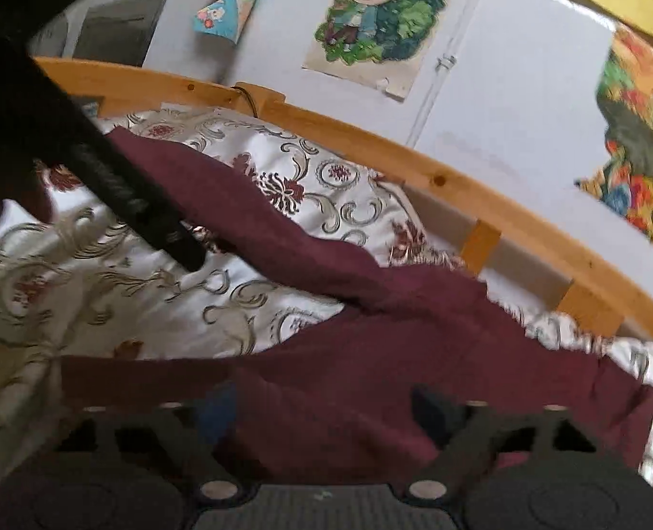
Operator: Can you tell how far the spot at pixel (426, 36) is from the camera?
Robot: The spot at pixel (426, 36) appears at a camera distance of 0.567 m.
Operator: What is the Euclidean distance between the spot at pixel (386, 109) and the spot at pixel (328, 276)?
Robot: The direct distance between the spot at pixel (386, 109) and the spot at pixel (328, 276) works out to 0.415 m.
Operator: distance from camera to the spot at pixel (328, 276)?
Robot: Along the camera's viewing axis, the spot at pixel (328, 276) is 0.394 m out.
